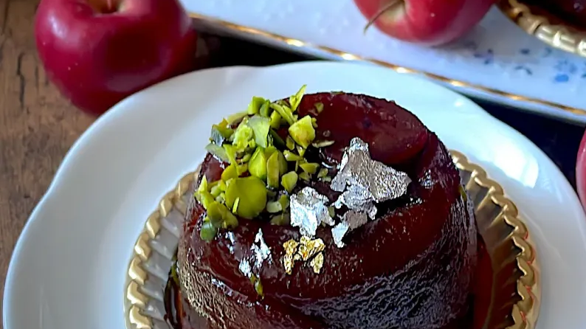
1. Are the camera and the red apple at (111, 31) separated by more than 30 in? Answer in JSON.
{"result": false}
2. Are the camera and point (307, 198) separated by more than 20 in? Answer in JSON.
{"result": false}
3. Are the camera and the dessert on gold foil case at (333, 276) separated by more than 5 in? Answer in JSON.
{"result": true}
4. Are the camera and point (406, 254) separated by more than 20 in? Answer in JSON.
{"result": false}
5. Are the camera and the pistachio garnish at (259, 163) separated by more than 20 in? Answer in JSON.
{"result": false}
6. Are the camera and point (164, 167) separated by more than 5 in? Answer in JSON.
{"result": true}
